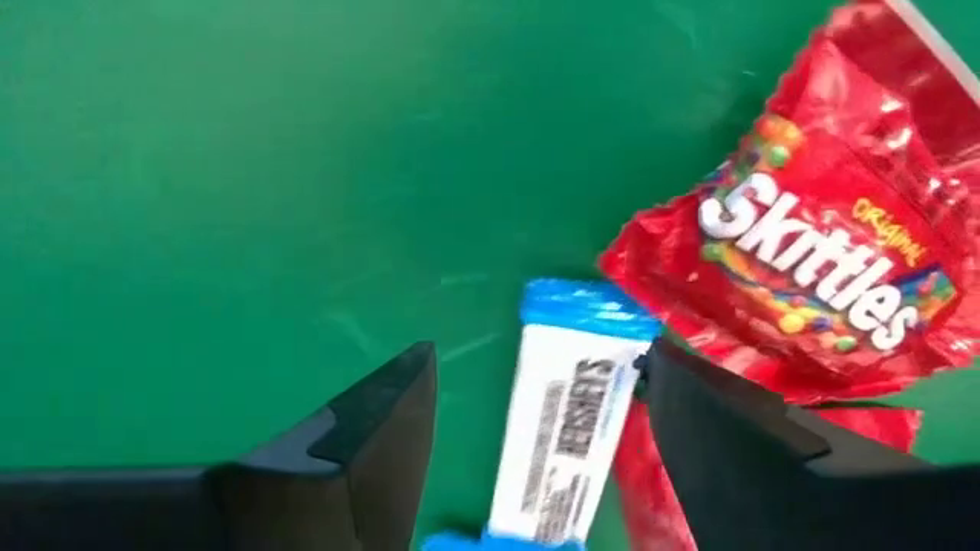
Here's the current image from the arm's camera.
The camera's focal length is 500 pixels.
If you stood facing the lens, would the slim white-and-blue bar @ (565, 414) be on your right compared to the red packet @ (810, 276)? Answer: Yes.
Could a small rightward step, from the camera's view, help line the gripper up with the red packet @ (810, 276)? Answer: Yes.
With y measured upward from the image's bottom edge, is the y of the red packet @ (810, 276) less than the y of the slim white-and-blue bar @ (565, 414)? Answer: No.
